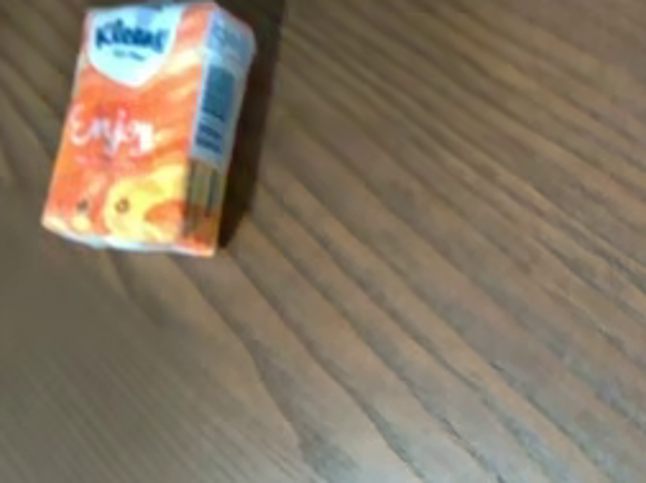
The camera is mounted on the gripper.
Physically, the small orange packet is about 7.7 cm in length.
For the small orange packet, the width is 5.3 cm.
